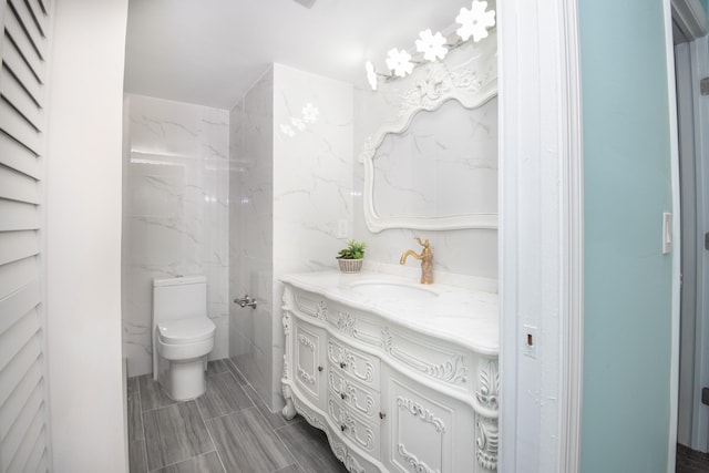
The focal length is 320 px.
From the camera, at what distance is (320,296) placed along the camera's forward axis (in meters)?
1.66

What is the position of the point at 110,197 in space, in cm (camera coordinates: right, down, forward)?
(-69, -11, 90)

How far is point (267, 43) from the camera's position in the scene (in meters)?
1.91

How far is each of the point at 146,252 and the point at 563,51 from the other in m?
3.01

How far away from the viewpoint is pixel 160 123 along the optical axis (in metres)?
2.70

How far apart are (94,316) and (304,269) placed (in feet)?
4.71

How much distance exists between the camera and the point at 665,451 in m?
1.11

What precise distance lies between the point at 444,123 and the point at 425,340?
1.19 meters

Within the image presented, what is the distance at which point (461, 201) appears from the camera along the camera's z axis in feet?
5.41

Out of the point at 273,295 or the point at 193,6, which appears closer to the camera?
the point at 193,6

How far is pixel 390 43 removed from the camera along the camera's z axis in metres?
1.89

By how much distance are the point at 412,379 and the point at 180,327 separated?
2.00 metres

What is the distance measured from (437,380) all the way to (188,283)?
2364 mm

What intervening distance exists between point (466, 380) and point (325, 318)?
0.84 metres

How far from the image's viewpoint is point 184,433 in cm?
190

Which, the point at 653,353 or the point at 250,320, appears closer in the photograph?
the point at 653,353

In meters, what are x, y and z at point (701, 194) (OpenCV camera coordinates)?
(1.78, -0.22, 1.64)

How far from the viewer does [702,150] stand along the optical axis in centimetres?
163

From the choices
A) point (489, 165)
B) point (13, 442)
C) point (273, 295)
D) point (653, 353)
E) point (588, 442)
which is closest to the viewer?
point (13, 442)

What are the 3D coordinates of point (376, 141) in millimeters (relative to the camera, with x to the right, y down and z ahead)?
(147, -648, 2172)

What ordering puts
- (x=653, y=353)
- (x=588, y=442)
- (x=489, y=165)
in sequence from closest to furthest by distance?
(x=588, y=442) < (x=653, y=353) < (x=489, y=165)

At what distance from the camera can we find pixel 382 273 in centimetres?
213

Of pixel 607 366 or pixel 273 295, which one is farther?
pixel 273 295
